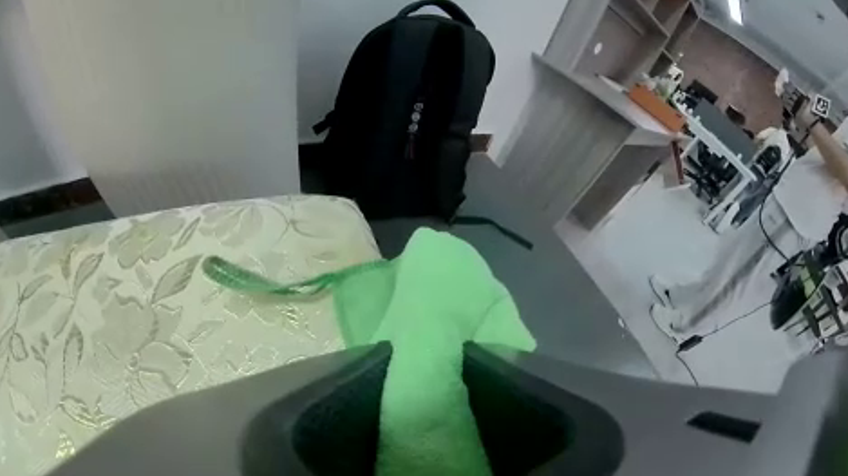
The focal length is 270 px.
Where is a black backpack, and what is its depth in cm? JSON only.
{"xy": [413, 87], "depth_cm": 46.8}
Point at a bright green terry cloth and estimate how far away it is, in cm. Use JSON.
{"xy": [429, 301], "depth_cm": 11.8}
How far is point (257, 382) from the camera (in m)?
0.069
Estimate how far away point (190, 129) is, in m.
0.205
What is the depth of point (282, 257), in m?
0.131
